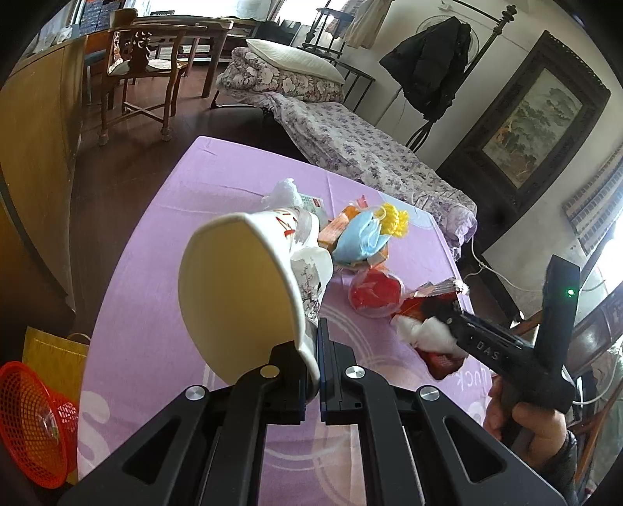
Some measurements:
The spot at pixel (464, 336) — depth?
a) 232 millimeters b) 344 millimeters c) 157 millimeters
c

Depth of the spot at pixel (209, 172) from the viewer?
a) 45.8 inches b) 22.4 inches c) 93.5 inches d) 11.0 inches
d

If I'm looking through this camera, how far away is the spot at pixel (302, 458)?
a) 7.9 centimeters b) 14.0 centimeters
b

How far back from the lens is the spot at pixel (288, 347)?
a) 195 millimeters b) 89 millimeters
b

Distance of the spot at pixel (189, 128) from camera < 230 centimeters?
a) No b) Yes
b

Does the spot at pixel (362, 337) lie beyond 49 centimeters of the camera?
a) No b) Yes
a

